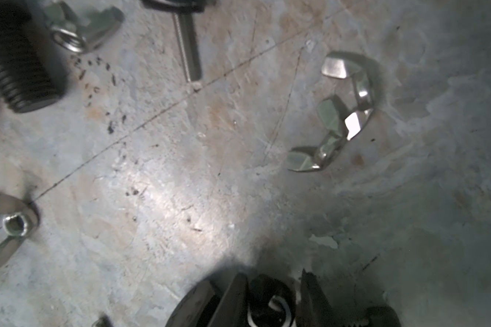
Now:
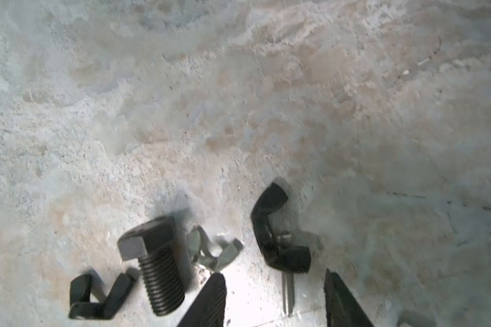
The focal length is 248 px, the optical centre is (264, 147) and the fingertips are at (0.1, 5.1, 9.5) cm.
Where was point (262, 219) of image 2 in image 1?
out of view
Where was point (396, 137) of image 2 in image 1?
out of view
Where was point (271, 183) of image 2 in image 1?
out of view
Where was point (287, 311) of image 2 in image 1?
[191, 81]
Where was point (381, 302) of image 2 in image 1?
[301, 45]
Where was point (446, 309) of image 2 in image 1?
[376, 34]
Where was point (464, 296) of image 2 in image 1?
[396, 12]
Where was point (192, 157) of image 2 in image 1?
out of view
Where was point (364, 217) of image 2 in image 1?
out of view
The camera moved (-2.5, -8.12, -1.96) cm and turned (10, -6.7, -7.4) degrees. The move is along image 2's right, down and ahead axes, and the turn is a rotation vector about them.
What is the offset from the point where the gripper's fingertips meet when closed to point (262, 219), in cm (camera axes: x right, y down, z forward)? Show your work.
Match in image 1: out of view, so can't triangulate
Depth by eye ~ 11.9 cm
Right of the camera ~ -0.1 cm
Down from the camera ~ 3.2 cm
From the fingertips = (right, down, depth) - fingertips = (-0.1, 3.2, 11.9) - (0.1, 5.1, 9.5) = (-0.2, -1.9, 2.4) cm
Is that point where the fingertips would close? no
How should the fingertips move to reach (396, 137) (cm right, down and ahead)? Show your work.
Match in image 1: out of view, so can't triangulate
Depth by eye ~ 11.4 cm
Right of the camera = (x - centre x) * depth / focal length = (396 - 264) * 11.4 / 248 = 6.1 cm
Down from the camera = (y - centre y) * depth / focal length = (137 - 147) * 11.4 / 248 = -0.5 cm
From the fingertips = (right, down, depth) - fingertips = (6.1, -0.5, 11.4) - (0.1, 5.1, 9.5) = (6.0, -5.6, 1.9) cm
Is that point where the fingertips would close? no
